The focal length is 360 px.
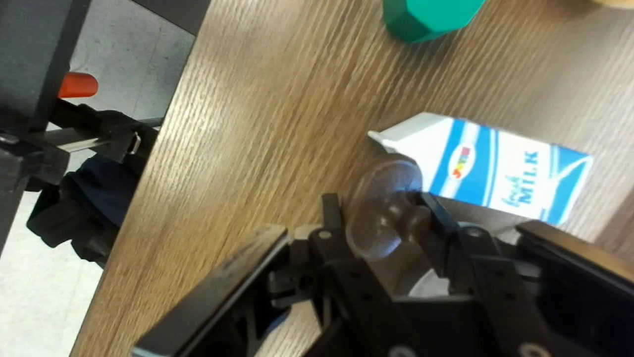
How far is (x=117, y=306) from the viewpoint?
9.36 inches

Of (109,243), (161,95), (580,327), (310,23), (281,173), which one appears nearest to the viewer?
(580,327)

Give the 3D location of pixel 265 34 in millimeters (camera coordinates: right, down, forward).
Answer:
(-30, -81, 203)

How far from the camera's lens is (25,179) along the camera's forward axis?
0.158m

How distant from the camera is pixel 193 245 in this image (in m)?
0.231

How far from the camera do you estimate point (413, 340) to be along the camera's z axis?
73mm

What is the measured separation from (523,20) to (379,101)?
94 mm

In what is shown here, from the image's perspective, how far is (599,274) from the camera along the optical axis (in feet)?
0.341

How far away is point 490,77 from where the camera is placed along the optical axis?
21.6 centimetres

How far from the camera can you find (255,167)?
22.1 centimetres

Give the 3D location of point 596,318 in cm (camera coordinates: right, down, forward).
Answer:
(7.6, 3.8, 10.0)

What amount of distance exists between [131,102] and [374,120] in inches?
31.12

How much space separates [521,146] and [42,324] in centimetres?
124.4

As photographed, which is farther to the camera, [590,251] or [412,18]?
[412,18]

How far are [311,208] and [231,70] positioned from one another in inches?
3.74

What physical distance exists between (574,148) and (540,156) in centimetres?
7.2

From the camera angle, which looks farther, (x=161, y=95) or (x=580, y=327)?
(x=161, y=95)

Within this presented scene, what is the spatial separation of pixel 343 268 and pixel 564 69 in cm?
20.4

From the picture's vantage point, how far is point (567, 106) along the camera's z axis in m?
0.223

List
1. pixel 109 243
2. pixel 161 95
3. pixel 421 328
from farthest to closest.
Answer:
1. pixel 161 95
2. pixel 109 243
3. pixel 421 328

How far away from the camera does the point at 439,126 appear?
0.576 ft

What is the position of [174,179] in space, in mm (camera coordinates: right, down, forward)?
(-88, 0, 220)

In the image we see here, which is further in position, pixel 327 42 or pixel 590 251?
pixel 327 42
